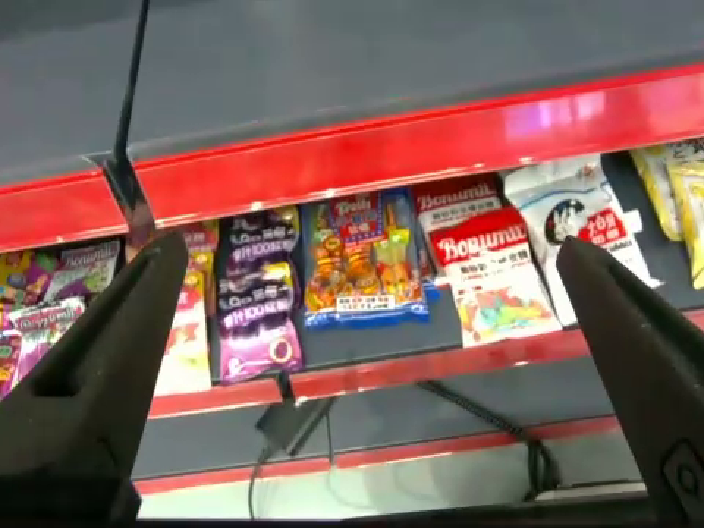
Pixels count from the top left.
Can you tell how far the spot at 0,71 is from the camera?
325 mm.
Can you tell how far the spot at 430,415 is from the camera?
961 mm.
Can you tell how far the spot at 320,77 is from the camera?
275 mm.
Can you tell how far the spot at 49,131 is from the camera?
282 mm.
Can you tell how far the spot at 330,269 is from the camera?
652 mm.
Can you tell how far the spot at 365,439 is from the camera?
953 mm.
